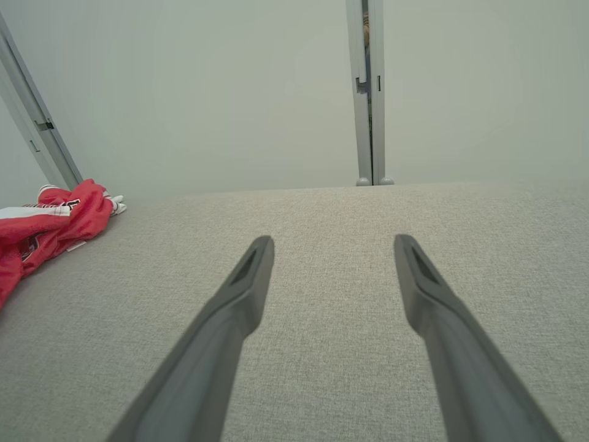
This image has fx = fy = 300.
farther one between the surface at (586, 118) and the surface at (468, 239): the surface at (586, 118)
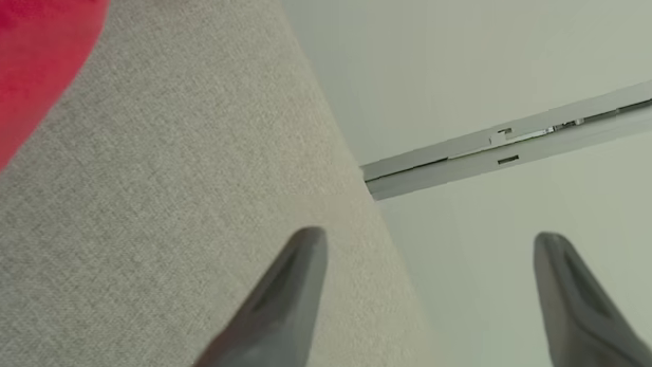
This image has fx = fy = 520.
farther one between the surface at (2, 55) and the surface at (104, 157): the surface at (104, 157)
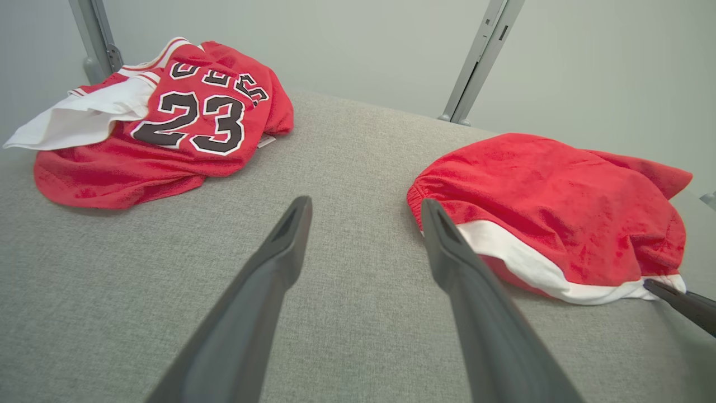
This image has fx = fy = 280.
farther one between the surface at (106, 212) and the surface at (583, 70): the surface at (583, 70)
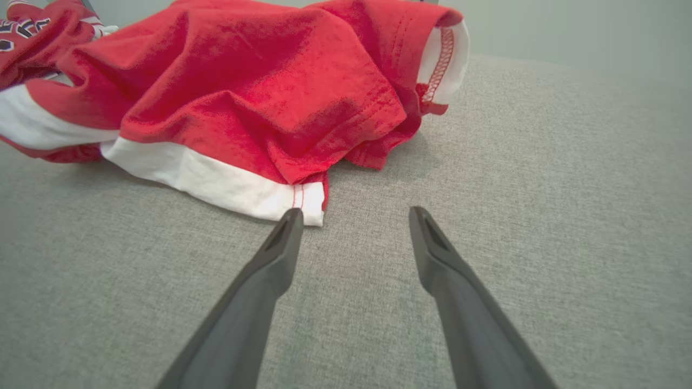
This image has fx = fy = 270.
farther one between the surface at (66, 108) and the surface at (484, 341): the surface at (66, 108)
